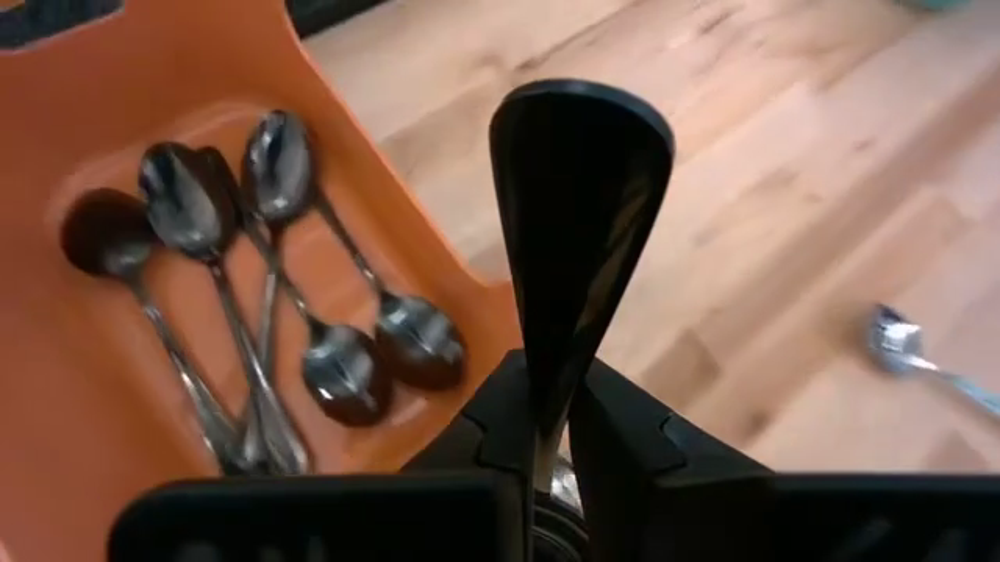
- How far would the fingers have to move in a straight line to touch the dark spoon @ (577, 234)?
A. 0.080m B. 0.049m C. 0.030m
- B
